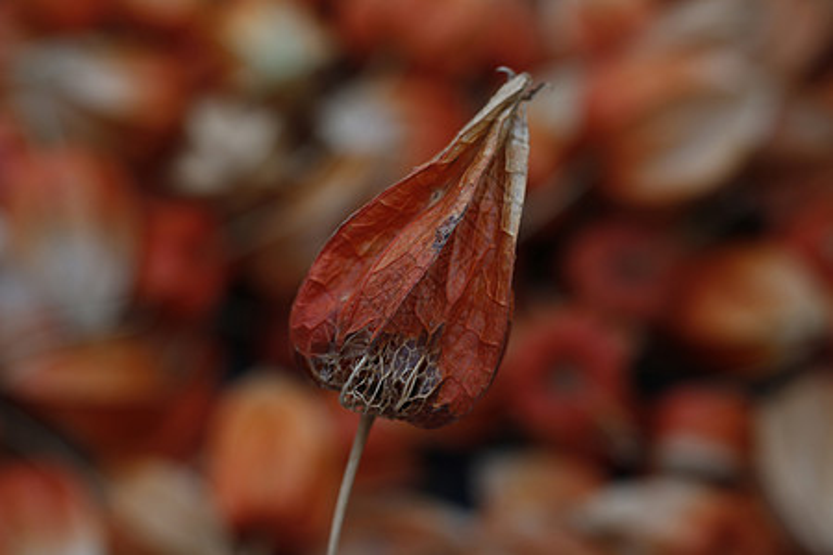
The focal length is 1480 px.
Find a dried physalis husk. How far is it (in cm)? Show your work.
Position in the image: (424, 278)
Opposite edges: (358, 411), (528, 78)
Apparent size = √((528 − 358)² + (411 − 78)²) = 374 px
Actual size ≈ 5.0 cm
Depth = focal length × actual size / apparent size = 1480 × 5.0 / 374 = 19.8 cm
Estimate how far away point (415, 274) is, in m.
0.197
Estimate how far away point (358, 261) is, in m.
0.205
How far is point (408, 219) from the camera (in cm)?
20.2
